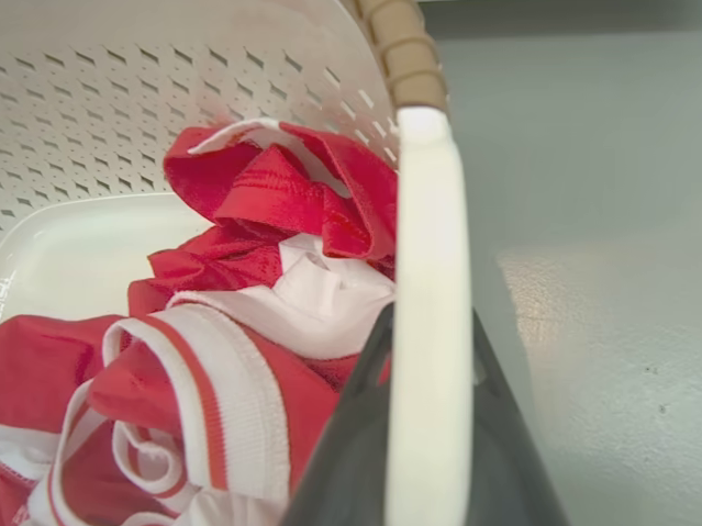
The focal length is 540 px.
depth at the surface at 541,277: 20.5 cm
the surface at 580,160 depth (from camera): 21.2 cm
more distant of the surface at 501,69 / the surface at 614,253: The surface at 501,69
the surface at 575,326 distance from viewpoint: 19.5 cm
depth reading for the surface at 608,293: 19.5 cm
